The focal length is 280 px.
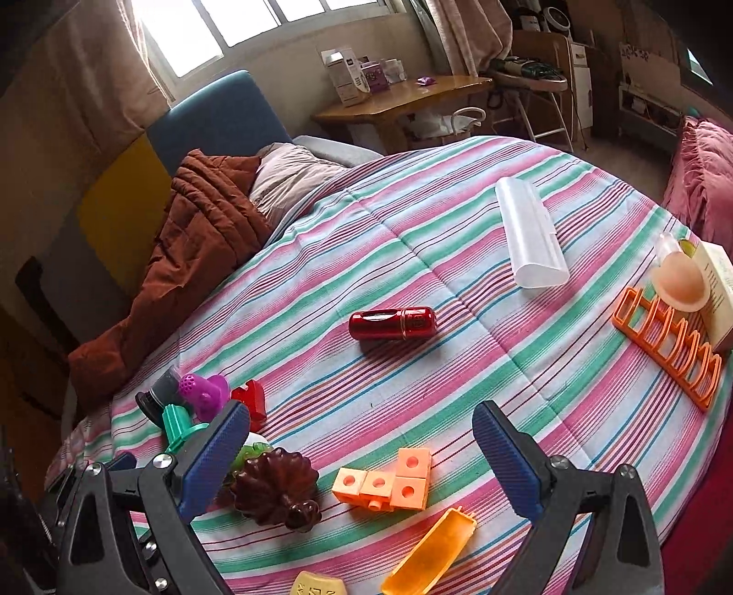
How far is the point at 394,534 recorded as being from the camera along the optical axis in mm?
146

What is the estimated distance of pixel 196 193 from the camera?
1.306ft

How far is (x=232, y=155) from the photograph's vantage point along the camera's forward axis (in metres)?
0.68

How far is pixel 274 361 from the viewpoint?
0.888 ft

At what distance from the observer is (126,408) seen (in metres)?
0.31

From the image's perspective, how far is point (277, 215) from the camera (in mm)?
451

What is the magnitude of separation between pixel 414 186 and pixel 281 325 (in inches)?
10.31

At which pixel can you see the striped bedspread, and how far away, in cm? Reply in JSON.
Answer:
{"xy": [458, 256], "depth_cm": 26.5}

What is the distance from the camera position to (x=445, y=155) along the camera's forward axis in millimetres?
393

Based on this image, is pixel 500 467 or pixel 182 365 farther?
pixel 182 365

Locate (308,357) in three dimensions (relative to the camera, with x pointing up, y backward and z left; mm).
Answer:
(-36, -259, 49)

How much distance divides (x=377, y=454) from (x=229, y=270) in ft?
1.12

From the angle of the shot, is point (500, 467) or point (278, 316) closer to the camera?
point (500, 467)

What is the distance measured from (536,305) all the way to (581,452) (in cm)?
12.7

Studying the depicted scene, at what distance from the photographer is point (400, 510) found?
0.510ft

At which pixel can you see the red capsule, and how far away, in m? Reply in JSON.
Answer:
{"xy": [392, 324], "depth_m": 0.222}

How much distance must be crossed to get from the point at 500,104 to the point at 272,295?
1554 millimetres

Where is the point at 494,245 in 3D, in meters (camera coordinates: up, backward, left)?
(0.075, -0.254, -0.135)

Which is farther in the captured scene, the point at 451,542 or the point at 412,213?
the point at 412,213
